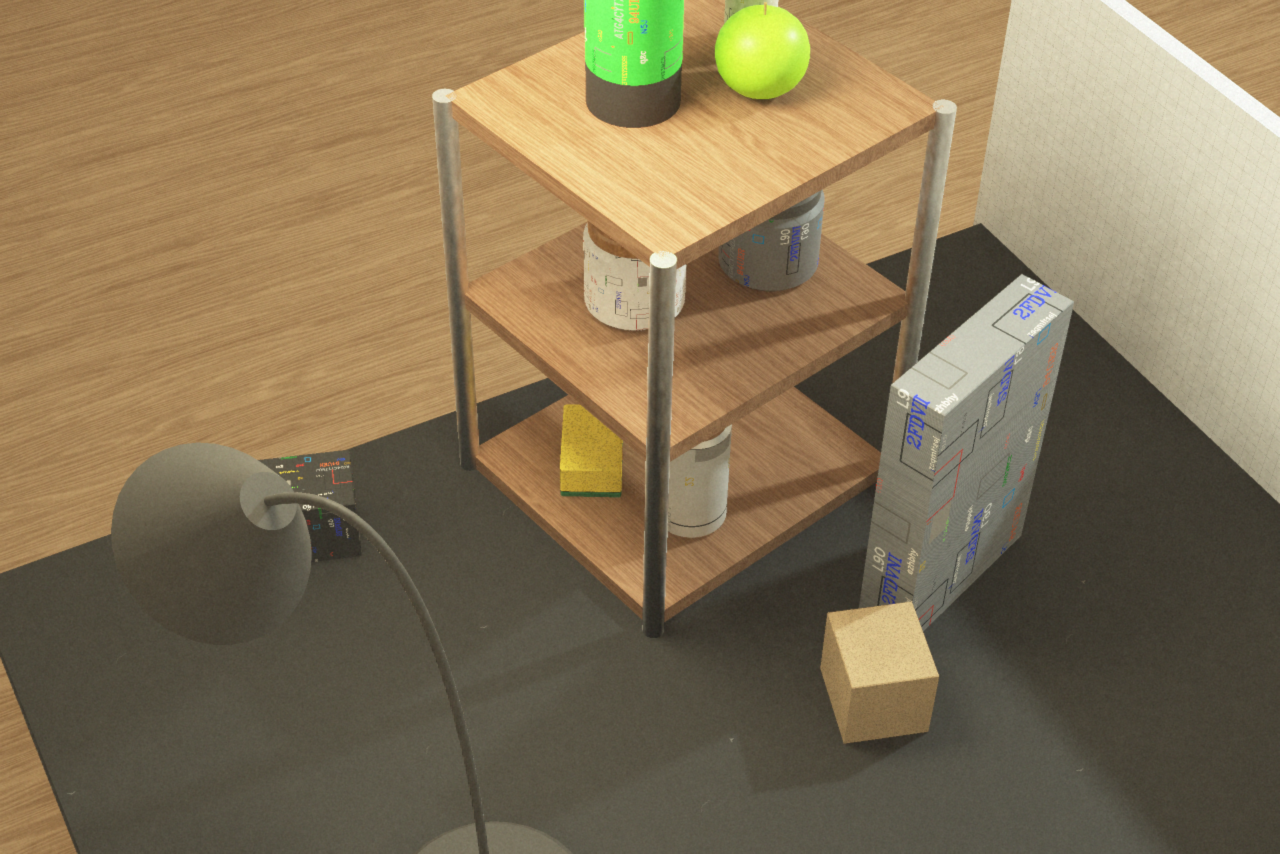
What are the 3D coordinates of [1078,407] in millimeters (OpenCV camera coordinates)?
(432, -19, 1887)

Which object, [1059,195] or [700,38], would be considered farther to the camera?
[1059,195]

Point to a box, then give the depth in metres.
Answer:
(963, 451), 1.536 metres

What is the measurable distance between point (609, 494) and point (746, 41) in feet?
1.548

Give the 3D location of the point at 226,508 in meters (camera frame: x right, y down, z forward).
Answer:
(-0.267, 0.053, 1.239)

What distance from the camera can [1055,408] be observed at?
1.886 meters

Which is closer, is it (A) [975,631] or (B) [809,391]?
(A) [975,631]

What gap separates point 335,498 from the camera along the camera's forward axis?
169.1cm

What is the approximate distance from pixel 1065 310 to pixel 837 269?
0.223m

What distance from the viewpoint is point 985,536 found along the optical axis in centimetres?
168.5

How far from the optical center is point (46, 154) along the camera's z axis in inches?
135.81

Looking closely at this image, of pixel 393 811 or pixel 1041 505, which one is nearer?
pixel 393 811

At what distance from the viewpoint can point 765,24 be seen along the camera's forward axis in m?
1.483

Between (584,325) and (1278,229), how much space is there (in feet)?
2.010

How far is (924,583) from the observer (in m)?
1.621

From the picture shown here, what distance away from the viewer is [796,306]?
5.437ft

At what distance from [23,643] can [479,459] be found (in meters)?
0.438

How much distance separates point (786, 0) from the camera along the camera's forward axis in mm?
3845
